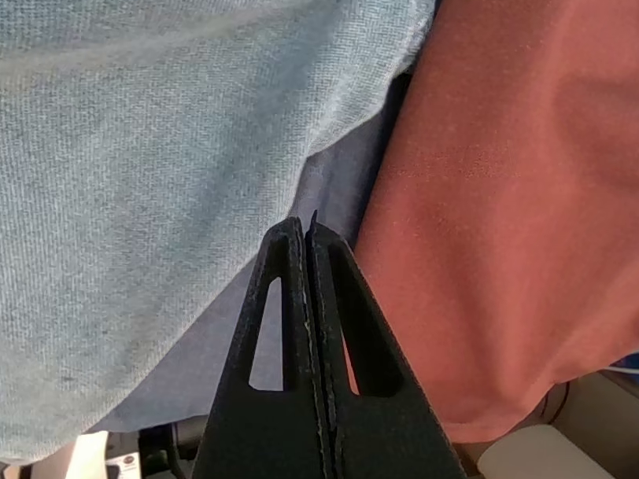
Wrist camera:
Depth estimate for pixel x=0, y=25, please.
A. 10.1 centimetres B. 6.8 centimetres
A
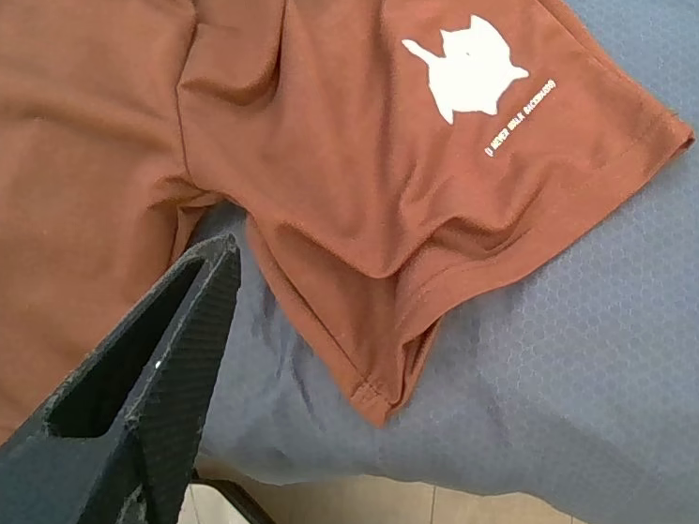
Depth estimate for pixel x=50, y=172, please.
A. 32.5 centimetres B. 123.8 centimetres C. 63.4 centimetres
A
